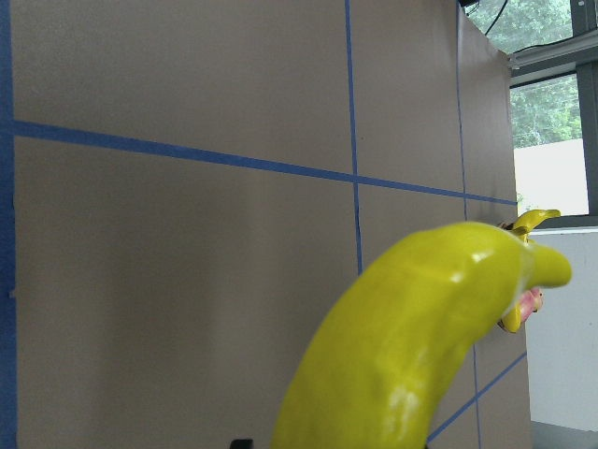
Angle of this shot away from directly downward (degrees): 50
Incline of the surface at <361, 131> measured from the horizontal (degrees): 0
